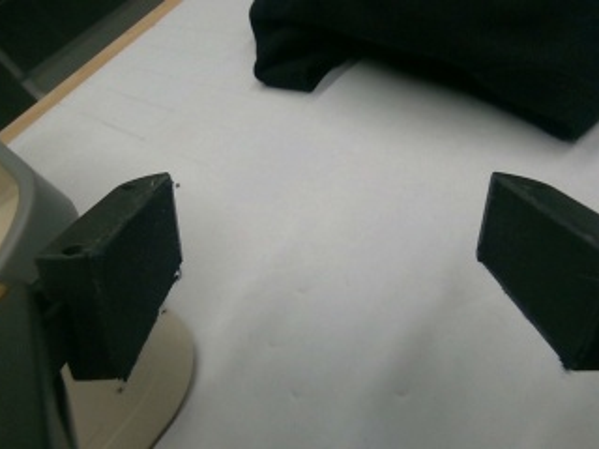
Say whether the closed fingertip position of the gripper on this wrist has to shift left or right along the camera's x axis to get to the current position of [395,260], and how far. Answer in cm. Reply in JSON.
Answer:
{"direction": "right", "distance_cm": 3.0}

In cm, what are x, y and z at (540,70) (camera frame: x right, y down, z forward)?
(9.3, -6.0, 15.4)

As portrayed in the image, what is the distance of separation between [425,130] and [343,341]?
0.359 ft

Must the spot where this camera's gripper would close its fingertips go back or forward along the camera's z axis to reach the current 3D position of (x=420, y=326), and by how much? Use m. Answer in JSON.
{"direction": "forward", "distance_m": 0.032}

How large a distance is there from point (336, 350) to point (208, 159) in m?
0.141

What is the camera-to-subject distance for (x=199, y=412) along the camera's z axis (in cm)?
14.8

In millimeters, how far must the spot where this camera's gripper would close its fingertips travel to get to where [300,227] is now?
78

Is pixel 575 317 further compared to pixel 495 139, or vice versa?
pixel 495 139

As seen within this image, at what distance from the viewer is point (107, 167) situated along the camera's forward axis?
0.270 m

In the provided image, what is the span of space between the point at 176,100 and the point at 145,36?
148 mm

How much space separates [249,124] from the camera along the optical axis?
245mm

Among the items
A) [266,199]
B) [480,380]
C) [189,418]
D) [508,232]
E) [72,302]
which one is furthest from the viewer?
[266,199]

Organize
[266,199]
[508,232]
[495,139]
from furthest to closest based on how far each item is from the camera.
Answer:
1. [266,199]
2. [495,139]
3. [508,232]

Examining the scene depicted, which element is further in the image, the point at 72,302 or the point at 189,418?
the point at 189,418

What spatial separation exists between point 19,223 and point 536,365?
0.144 meters

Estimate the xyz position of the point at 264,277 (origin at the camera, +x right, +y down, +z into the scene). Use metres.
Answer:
(-0.015, 0.023, 0.175)

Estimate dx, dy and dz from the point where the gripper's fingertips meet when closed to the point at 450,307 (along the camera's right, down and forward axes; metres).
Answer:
(0.045, 0.033, 0.032)

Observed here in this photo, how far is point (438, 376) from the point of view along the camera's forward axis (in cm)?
12.8

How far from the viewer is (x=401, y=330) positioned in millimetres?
141

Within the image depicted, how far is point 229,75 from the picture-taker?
0.291m

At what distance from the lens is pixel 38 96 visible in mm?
1382

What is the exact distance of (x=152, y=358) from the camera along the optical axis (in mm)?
136

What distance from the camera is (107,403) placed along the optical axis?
0.403 feet

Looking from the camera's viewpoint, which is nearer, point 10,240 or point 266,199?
point 10,240

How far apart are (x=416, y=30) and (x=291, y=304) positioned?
0.128 m

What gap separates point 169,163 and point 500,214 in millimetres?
203

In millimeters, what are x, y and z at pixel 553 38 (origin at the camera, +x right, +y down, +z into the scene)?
(99, -73, 155)
